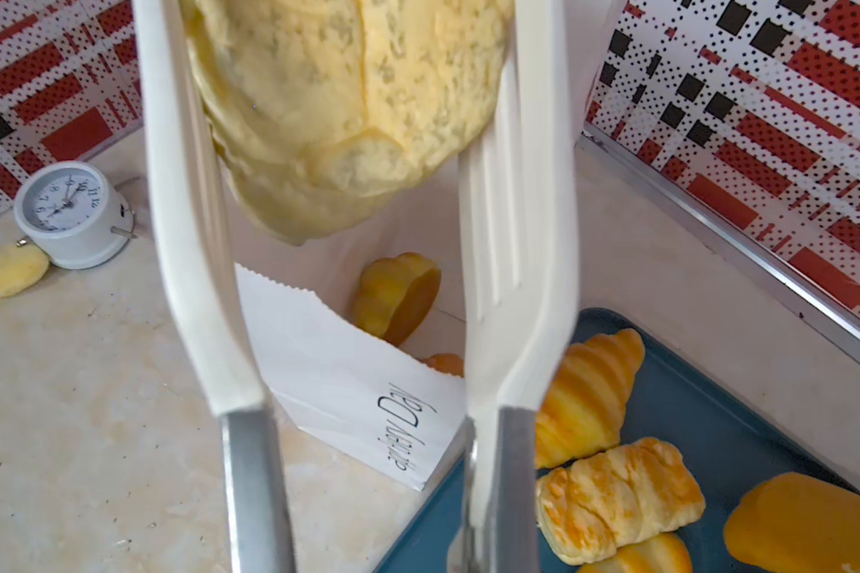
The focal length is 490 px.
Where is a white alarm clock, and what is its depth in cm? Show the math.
Position in the image: (67, 213)
Opposite edges: (41, 249), (109, 182)
Size in pixels = sqrt((109 - 41)^2 + (249 - 182)^2) = 95 px
Real size ≈ 8.0 cm
Depth = focal length * real size / size in pixels = 490 * 8.0 / 95 = 41.3 cm
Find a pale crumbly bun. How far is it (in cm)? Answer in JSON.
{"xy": [337, 43], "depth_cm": 9.6}
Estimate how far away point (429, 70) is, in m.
0.100
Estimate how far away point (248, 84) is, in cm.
9.4
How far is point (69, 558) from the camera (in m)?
0.369
